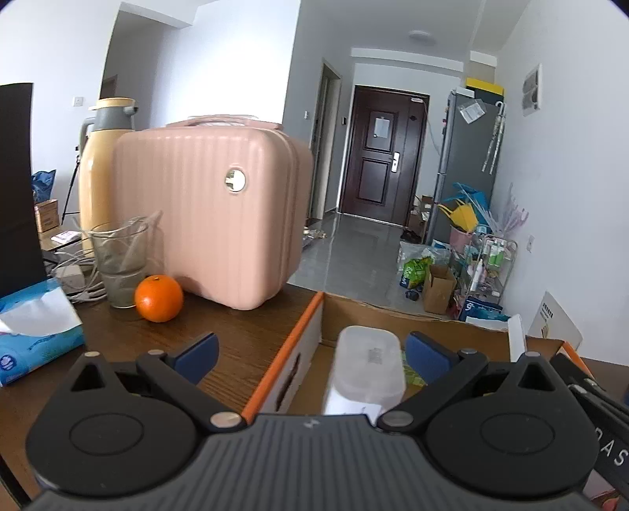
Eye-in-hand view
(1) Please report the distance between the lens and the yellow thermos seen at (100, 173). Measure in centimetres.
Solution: The distance between the lens and the yellow thermos seen at (100, 173) is 40.7 centimetres.
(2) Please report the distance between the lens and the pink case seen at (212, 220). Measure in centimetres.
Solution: The distance between the lens and the pink case seen at (212, 220) is 33.9 centimetres.
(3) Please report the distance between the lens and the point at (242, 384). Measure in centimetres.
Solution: The distance between the lens and the point at (242, 384) is 26.9 centimetres.
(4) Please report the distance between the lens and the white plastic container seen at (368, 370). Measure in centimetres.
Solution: The distance between the lens and the white plastic container seen at (368, 370) is 16.2 centimetres.
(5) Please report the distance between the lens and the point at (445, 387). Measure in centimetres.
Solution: The distance between the lens and the point at (445, 387) is 7.1 centimetres.
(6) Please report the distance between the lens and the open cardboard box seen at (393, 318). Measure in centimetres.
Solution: The distance between the lens and the open cardboard box seen at (393, 318) is 31.5 centimetres.
